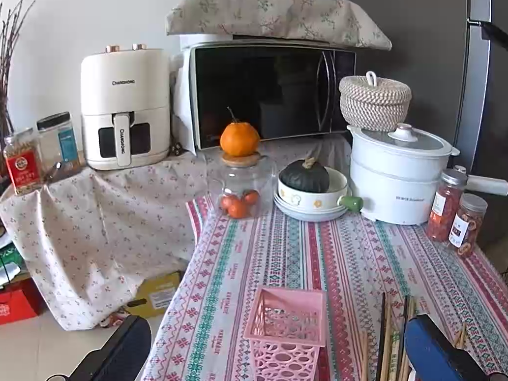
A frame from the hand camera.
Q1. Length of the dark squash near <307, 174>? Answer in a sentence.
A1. Along its longest axis, the dark squash near <307, 174> measures 10.4 centimetres.

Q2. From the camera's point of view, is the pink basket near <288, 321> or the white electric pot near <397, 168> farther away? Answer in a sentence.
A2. Of the white electric pot near <397, 168> and the pink basket near <288, 321>, the one with the larger depth is the white electric pot.

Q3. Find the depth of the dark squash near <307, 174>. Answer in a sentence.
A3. The dark squash near <307, 174> appears at a camera distance of 61.2 centimetres.

